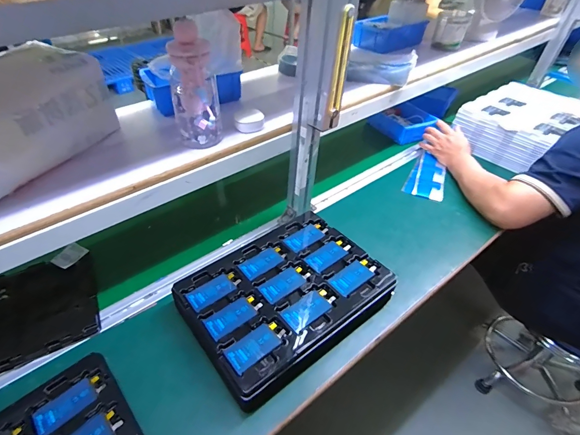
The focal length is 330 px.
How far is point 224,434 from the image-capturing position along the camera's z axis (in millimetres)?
452

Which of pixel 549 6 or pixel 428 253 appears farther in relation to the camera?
pixel 549 6

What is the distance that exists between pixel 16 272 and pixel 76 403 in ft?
1.071

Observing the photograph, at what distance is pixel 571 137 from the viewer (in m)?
0.770

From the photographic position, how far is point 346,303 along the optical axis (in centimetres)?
56.1

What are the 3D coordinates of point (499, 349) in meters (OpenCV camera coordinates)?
(0.791, 0.504, 1.361)

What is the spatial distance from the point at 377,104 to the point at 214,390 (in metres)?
0.687

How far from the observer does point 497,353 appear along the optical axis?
135.9cm

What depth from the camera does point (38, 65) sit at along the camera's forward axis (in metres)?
0.474

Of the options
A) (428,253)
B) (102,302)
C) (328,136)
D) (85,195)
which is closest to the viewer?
(85,195)

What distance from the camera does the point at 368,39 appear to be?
0.995 m

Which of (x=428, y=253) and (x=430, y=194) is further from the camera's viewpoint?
(x=430, y=194)

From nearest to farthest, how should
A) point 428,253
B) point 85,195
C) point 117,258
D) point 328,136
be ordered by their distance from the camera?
point 85,195 < point 428,253 < point 117,258 < point 328,136

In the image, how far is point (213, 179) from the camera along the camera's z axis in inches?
22.87

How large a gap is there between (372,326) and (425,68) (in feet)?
2.229

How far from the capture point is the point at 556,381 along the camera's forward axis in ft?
4.149

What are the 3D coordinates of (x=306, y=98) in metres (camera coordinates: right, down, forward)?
(0.026, -0.211, 0.591)

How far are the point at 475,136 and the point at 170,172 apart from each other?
0.874 metres

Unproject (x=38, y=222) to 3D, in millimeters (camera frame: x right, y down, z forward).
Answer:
(-343, 6, 416)

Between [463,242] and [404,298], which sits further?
[463,242]

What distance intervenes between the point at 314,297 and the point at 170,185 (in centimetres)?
30.6

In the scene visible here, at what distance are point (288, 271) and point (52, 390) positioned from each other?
1.343 feet

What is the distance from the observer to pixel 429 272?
2.300 feet
